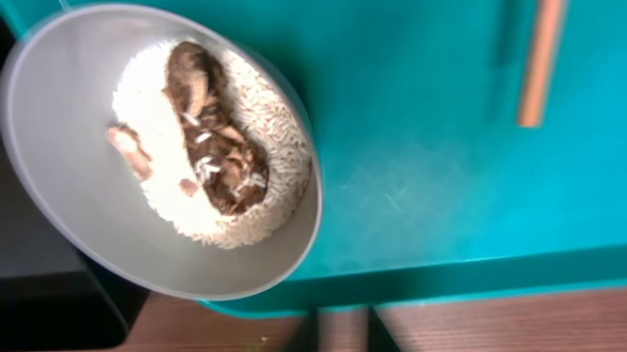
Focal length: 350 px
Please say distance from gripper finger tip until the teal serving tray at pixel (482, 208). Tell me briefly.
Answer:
Around 10.9 cm, I'd say.
